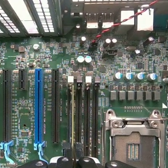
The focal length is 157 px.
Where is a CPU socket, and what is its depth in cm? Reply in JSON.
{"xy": [132, 146], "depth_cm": 19.0}
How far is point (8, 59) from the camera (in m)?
0.200
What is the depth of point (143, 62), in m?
0.193
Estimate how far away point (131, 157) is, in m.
0.190
